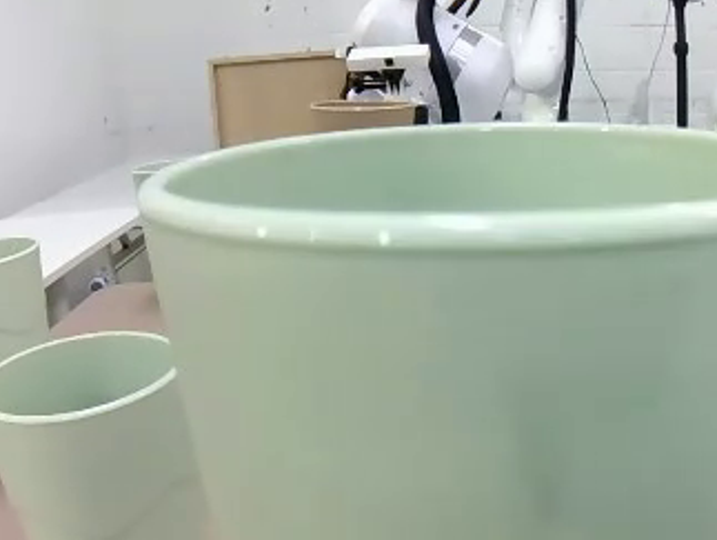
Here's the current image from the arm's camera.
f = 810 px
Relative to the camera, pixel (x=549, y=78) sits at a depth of 6 feet.
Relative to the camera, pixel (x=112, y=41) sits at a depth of 11 feet.
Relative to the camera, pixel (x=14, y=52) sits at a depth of 8 feet.
